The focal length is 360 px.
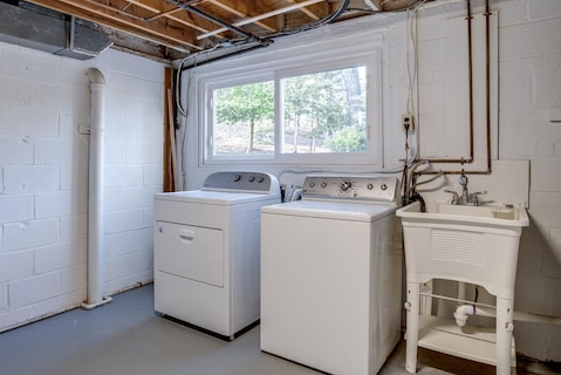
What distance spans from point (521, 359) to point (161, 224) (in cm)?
249

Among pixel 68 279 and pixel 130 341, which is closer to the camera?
pixel 130 341

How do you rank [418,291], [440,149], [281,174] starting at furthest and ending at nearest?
[281,174]
[440,149]
[418,291]

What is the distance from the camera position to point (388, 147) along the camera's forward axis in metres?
2.64

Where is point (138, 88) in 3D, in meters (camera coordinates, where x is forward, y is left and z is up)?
(3.33, 1.35, 0.94)

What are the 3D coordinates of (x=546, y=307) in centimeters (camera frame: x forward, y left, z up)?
(229, -153, -69)

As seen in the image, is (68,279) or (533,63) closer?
(533,63)

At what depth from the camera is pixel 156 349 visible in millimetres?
2327

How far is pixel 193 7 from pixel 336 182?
1534 mm

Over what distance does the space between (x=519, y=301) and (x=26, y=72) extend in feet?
11.9

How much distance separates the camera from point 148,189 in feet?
11.5

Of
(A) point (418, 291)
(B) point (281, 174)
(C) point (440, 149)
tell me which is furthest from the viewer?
(B) point (281, 174)

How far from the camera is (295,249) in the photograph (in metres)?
2.14

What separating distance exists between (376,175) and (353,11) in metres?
1.19

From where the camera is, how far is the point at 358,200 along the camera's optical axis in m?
2.42

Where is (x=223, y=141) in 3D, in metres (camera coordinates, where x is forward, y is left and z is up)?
(3.54, 0.57, 0.46)

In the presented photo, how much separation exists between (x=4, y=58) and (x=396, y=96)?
2.75 metres

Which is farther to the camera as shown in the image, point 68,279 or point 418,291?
point 68,279

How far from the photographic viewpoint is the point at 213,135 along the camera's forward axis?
3.57 meters

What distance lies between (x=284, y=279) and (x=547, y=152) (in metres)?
1.67

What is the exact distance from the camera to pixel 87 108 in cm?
291

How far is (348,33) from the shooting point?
8.93 ft

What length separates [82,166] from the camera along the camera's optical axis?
291 cm
